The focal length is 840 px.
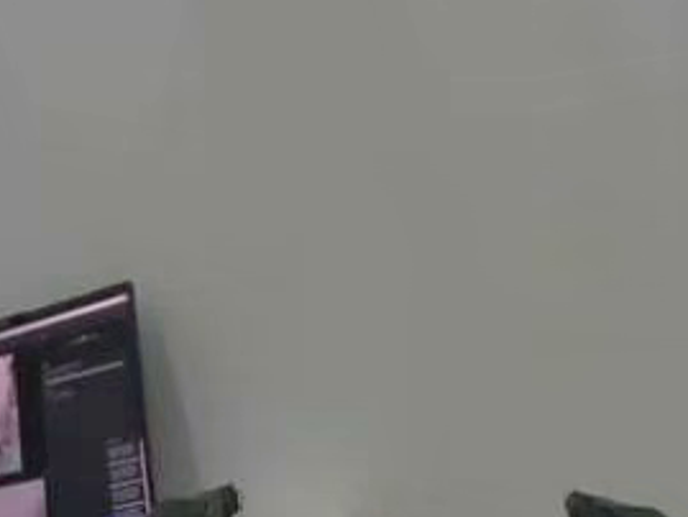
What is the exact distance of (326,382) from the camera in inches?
31.17

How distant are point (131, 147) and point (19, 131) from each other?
0.516ft

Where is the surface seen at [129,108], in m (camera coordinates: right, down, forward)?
(-0.228, -0.158, 0.913)

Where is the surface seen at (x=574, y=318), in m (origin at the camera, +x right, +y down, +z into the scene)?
(0.195, 0.051, 0.706)

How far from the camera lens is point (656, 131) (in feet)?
2.279

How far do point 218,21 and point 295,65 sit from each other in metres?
0.105

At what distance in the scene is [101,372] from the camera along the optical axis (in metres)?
0.861

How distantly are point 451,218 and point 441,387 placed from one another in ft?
0.496

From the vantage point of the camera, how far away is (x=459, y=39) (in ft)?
2.533

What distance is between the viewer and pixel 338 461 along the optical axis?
0.779 metres

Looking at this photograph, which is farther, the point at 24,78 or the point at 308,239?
the point at 24,78

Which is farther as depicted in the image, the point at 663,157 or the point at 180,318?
the point at 180,318

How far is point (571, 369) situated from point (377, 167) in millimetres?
256

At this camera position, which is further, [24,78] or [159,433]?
[24,78]

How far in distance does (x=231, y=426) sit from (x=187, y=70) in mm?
367

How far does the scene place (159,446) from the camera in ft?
2.827

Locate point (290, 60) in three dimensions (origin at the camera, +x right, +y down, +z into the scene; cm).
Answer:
(-5.2, -19.4, 84.0)

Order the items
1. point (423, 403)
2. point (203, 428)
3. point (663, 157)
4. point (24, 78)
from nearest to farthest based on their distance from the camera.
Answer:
point (663, 157), point (423, 403), point (203, 428), point (24, 78)

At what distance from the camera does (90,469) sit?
84.7 cm

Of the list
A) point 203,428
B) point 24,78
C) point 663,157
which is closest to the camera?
point 663,157

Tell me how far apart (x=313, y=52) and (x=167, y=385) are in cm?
36.4

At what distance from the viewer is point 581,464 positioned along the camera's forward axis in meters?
0.690

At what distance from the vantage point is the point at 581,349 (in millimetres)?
701
